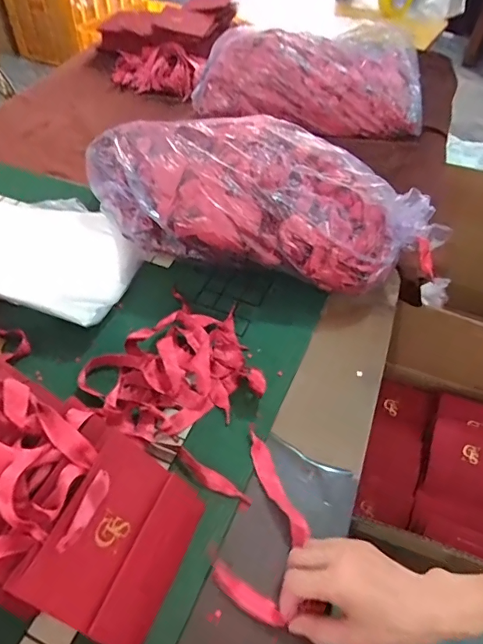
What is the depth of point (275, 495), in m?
0.455
